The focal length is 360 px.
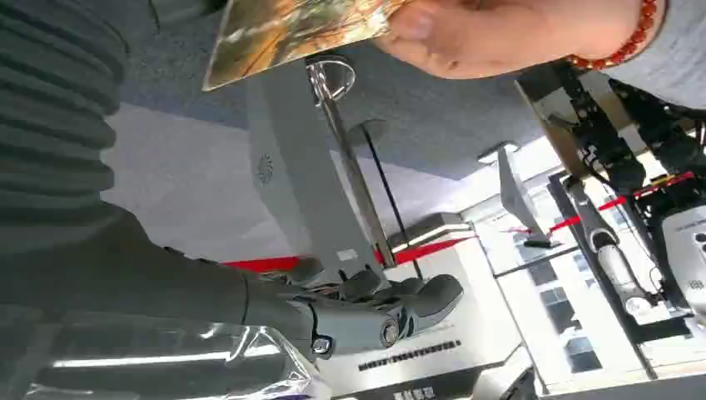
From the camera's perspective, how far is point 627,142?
155.4 centimetres

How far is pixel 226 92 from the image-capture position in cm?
145.6

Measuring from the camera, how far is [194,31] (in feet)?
3.778

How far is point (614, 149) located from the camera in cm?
152.3

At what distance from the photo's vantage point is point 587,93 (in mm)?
1647

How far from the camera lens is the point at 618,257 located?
4.811ft
